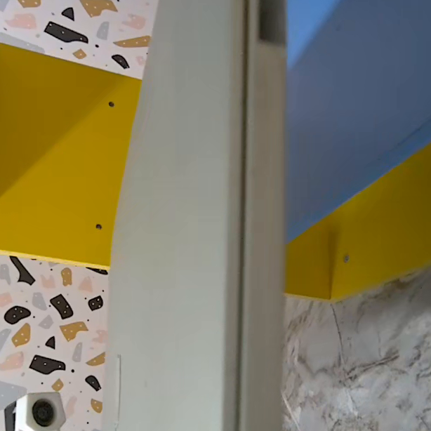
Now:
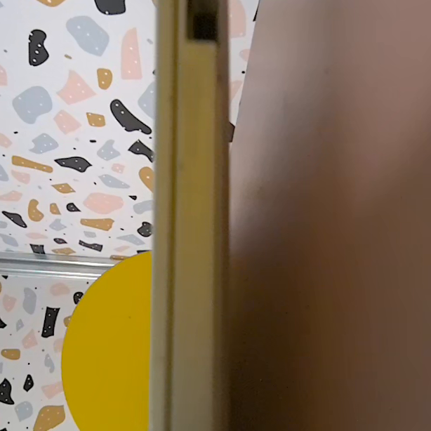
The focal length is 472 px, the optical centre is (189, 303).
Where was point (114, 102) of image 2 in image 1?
out of view
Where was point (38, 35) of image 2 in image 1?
out of view
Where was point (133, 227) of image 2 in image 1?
out of view
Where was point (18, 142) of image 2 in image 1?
out of view
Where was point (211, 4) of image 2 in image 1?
moved
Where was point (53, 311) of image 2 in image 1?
out of view
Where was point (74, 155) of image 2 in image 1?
out of view
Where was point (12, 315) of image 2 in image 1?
out of view
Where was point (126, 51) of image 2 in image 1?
out of view
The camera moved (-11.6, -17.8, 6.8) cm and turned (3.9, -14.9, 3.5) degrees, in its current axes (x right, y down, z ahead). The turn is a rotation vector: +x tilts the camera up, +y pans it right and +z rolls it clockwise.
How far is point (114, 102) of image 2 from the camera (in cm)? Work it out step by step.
Same point in image 1: out of view, so can't triangulate
Depth ≈ 47.3 cm
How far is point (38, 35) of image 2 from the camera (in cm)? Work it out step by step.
Same point in image 1: out of view, so can't triangulate
Depth ≈ 40.2 cm
